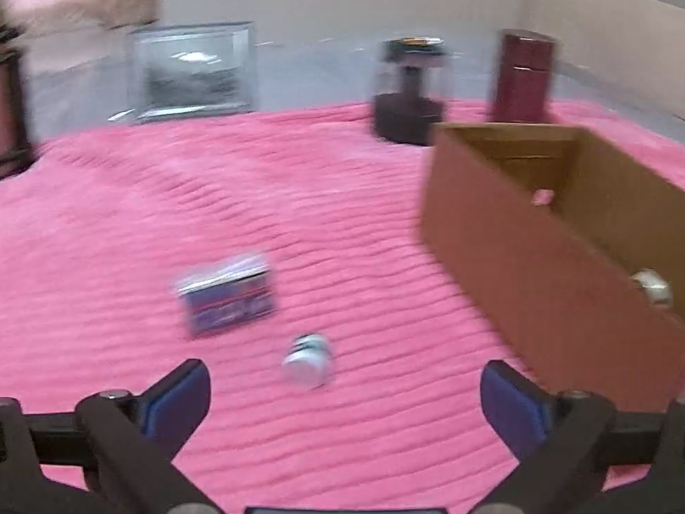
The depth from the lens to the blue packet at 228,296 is 424 mm.
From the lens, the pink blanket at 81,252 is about 514 mm away.
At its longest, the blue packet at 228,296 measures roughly 78 mm.
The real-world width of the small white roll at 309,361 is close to 37 mm.
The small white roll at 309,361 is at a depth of 383 mm.
